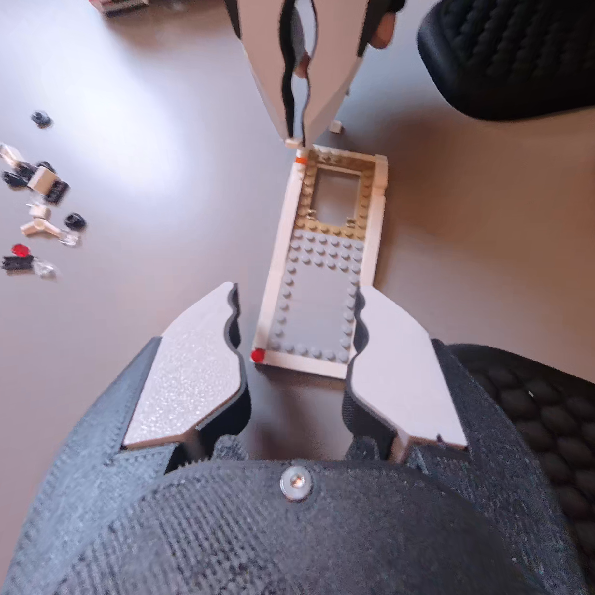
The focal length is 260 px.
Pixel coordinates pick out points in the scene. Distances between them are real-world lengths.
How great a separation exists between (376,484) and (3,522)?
0.634ft

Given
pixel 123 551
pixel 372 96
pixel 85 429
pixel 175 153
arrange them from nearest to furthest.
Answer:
pixel 123 551 < pixel 85 429 < pixel 175 153 < pixel 372 96

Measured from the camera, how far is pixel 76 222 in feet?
0.557

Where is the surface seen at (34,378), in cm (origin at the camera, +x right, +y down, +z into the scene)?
(-14.7, 4.5, 14.6)

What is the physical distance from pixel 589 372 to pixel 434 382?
170mm

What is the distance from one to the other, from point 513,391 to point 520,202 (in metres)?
0.142

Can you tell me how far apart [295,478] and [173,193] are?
0.625 feet

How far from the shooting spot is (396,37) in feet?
0.772

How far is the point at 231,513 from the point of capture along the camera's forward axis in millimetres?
45

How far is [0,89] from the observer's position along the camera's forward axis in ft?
0.652

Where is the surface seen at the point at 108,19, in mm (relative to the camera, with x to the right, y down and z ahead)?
(-157, -231, 224)

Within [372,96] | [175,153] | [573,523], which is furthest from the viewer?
[372,96]

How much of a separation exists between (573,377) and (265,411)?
17.5cm

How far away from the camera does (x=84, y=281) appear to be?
0.534 feet

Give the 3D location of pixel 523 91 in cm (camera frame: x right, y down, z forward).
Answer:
(17.2, -15.7, 20.3)

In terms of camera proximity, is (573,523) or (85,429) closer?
(85,429)

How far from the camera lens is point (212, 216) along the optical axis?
0.590 feet

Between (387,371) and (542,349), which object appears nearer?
(387,371)

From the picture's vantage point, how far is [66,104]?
19.9 centimetres

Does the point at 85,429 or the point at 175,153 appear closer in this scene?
the point at 85,429

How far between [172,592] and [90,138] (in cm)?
25.6

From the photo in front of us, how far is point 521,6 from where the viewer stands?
224mm

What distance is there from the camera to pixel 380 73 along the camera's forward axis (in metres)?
0.223
